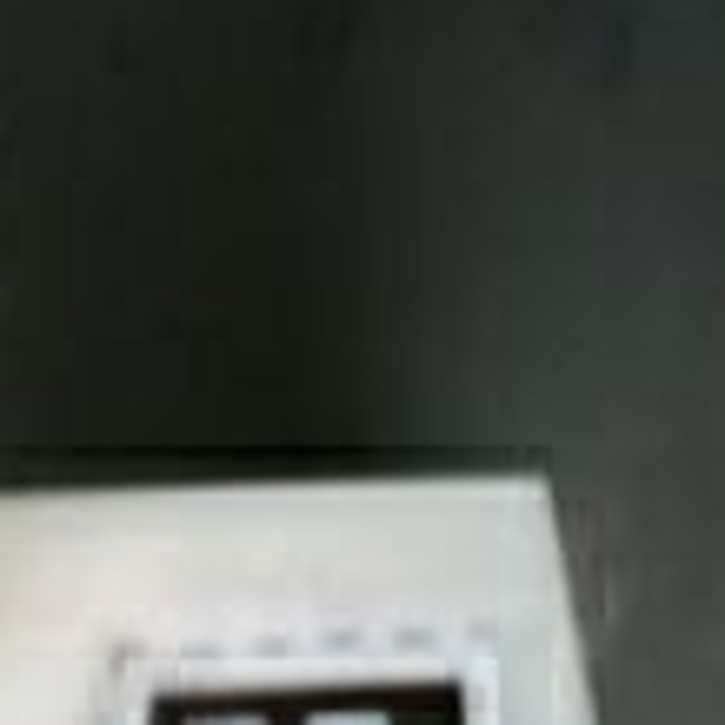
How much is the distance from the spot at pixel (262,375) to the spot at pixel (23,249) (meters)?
0.031 m
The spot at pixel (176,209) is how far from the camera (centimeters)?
13.1 cm
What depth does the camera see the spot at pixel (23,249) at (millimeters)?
132 mm
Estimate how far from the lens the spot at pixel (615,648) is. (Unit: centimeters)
14.2 cm
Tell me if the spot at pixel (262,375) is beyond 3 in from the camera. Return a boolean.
true
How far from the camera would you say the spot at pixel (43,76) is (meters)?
0.128 m
